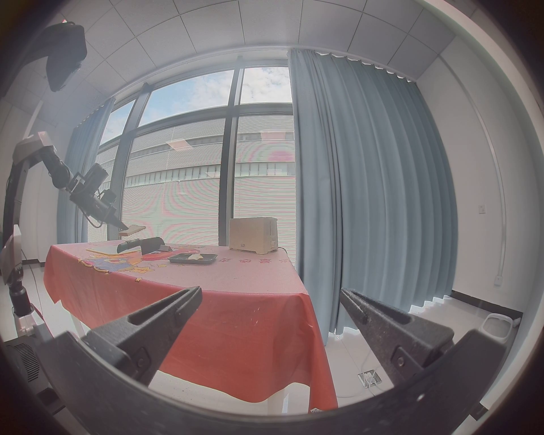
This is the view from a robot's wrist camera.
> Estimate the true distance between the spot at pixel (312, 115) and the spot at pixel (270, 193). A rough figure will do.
690 mm
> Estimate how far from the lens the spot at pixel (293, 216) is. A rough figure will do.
1154 mm
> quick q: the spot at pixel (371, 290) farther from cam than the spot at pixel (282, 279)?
Yes
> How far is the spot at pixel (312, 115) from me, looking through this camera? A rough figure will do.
948 mm
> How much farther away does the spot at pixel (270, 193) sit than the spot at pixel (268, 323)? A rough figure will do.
933 mm
